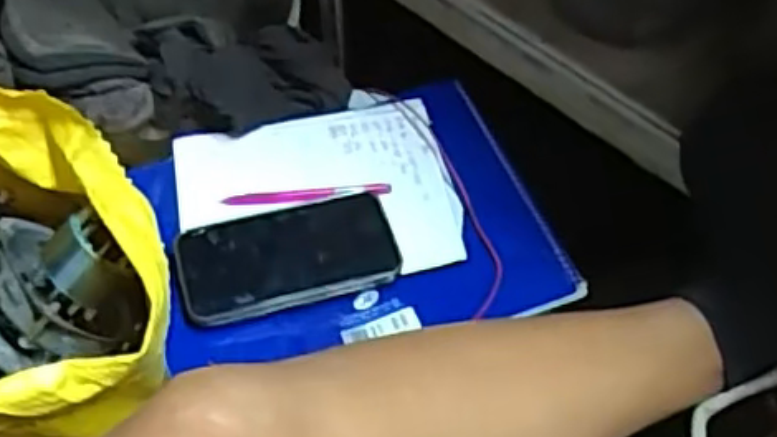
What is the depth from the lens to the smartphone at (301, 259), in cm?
71.7
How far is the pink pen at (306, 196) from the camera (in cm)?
75.0
